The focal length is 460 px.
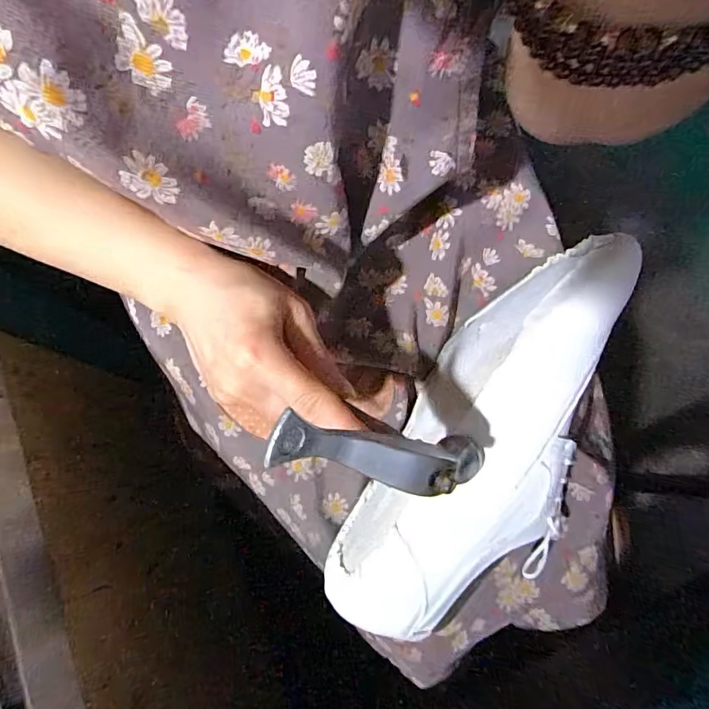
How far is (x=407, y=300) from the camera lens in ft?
1.14

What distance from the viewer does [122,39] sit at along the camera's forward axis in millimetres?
174

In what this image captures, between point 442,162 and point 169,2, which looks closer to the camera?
point 169,2

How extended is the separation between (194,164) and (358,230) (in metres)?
0.11

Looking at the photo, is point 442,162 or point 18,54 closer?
point 18,54

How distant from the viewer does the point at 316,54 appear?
0.18 metres

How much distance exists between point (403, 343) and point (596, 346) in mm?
124

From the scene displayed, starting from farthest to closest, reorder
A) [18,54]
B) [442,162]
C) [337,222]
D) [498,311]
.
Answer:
[498,311], [337,222], [442,162], [18,54]

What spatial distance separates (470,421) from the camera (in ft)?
0.88

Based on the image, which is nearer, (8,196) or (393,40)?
(393,40)

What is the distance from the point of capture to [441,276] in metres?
0.33

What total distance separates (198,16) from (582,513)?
0.37 meters

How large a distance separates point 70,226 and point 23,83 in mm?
124

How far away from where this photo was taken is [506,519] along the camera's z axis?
0.28 m

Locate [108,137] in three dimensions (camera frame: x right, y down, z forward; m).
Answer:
(-0.099, -0.087, 0.184)

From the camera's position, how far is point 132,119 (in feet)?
0.62

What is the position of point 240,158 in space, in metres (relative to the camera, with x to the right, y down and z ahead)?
(-0.057, -0.098, 0.229)

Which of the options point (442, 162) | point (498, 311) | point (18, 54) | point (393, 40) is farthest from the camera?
point (498, 311)

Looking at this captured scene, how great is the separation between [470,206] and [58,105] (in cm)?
24.6

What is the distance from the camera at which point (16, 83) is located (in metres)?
0.16

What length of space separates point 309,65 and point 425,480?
18.1 cm

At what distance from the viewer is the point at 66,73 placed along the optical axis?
0.17m

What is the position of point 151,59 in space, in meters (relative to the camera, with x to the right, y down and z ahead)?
(-0.081, -0.118, 0.182)
